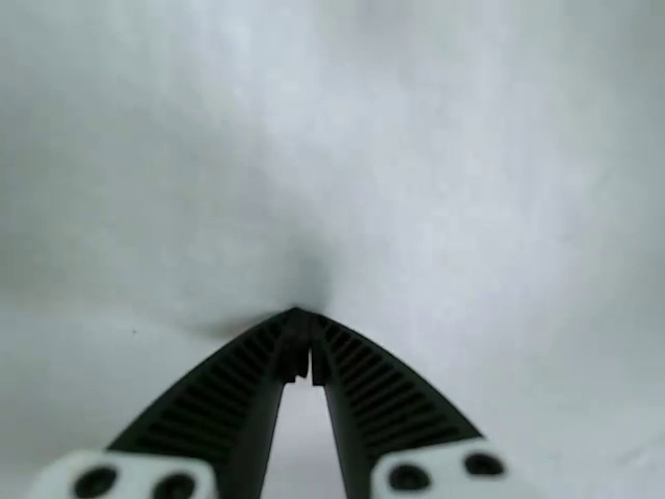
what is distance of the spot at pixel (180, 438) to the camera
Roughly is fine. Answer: approximately 0.09m
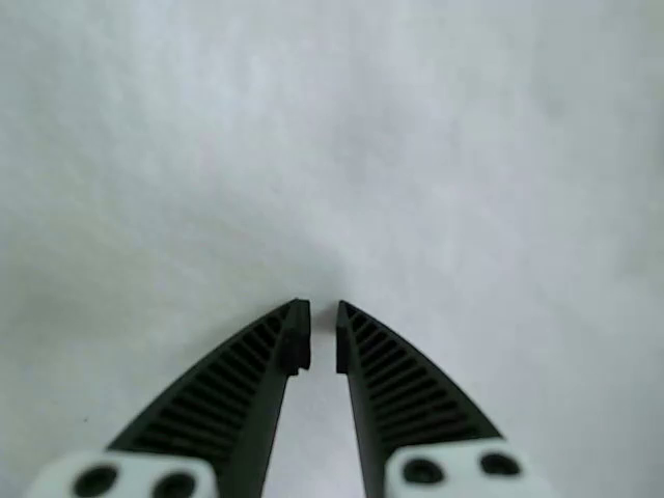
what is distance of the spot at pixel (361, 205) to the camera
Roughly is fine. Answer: approximately 0.12m
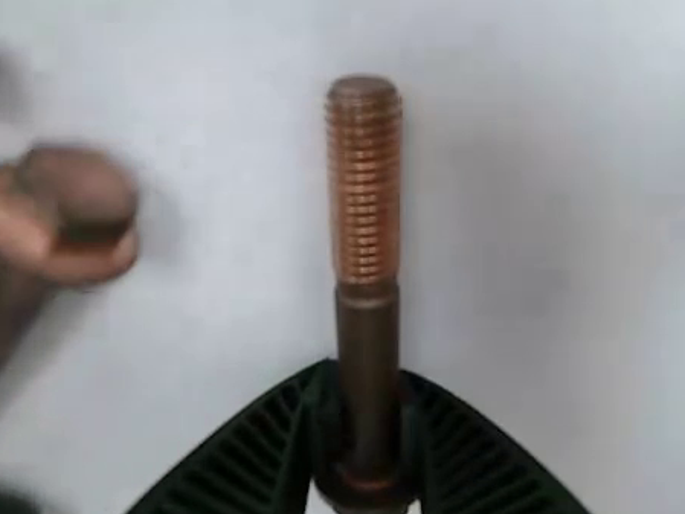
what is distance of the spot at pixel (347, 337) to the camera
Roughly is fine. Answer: approximately 0.11m
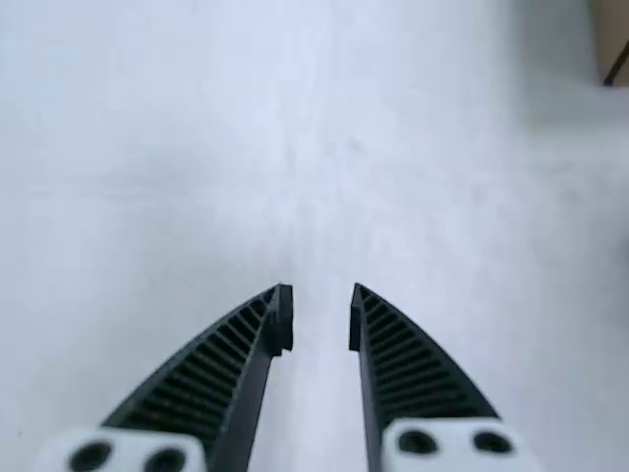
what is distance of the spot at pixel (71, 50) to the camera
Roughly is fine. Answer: approximately 0.29m
